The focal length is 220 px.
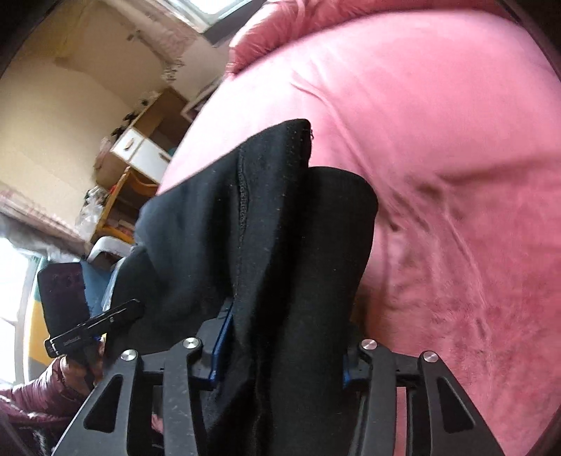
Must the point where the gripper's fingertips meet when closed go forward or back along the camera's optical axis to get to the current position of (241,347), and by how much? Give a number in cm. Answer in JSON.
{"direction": "back", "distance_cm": 4.5}

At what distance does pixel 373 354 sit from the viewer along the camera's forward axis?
68 mm

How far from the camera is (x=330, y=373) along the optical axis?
0.232ft

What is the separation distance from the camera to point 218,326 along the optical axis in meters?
0.09

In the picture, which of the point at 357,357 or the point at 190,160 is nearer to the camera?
the point at 357,357

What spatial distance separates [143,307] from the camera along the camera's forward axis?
0.16 metres

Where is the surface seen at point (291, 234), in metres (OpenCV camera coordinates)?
(0.005, -0.004, 0.091)

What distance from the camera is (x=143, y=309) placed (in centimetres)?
16.5

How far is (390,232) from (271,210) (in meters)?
0.09

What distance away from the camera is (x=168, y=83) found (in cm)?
131.6

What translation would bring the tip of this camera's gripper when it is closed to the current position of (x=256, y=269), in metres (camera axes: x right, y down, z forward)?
(-0.010, -0.026, -0.041)

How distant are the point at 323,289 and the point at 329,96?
274 mm

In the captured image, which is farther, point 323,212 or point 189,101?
point 189,101

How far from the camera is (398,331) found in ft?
0.35

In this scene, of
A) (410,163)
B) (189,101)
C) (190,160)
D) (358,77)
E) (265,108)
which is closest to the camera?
(410,163)

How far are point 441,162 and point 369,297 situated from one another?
121mm

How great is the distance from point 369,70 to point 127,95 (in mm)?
2429

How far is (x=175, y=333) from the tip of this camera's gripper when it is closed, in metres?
0.10

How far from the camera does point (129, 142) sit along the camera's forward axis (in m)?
1.15

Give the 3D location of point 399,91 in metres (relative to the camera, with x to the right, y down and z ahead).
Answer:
(0.141, -0.179, 0.175)

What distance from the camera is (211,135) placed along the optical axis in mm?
434

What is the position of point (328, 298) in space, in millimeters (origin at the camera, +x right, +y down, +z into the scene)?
(20, 22, 83)

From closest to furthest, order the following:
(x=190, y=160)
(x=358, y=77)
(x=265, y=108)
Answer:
1. (x=358, y=77)
2. (x=265, y=108)
3. (x=190, y=160)

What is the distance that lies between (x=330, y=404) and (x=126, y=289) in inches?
7.85

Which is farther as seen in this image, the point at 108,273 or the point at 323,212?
the point at 108,273

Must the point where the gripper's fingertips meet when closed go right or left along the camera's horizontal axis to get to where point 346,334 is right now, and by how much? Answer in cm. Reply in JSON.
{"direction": "right", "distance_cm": 2.7}

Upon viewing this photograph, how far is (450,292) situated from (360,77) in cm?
29.9
